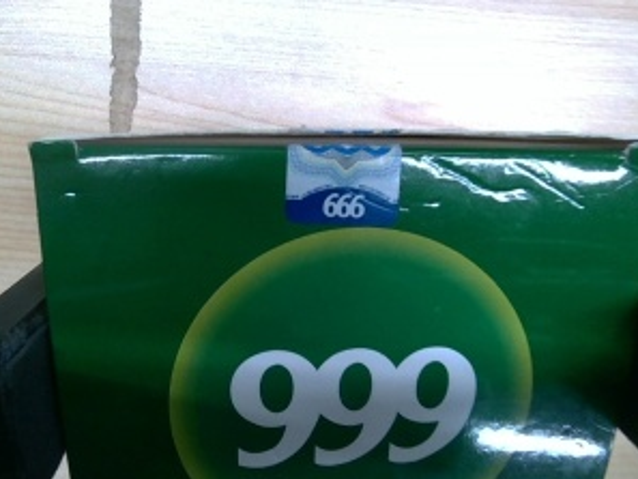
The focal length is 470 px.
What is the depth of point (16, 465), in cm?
6.6
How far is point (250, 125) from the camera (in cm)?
15.8
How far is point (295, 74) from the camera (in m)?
0.156
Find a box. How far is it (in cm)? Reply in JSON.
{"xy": [353, 344], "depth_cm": 7.0}
